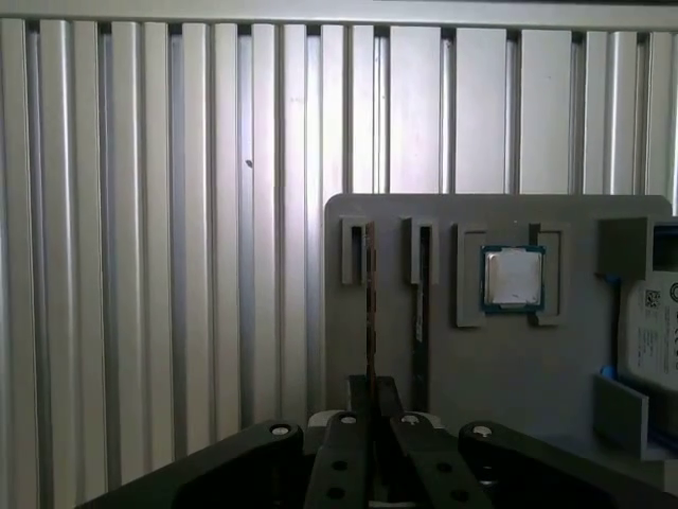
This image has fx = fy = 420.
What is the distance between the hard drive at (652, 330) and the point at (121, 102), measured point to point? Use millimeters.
It comes to 317 mm.
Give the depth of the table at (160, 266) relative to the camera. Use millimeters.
It's roughly 243 mm from the lens.
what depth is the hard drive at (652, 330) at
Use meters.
About 0.217 m.
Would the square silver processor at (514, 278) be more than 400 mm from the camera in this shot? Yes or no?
No
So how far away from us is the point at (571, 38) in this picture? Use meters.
0.248 m, roughly.
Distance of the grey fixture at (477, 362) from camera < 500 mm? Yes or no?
Yes
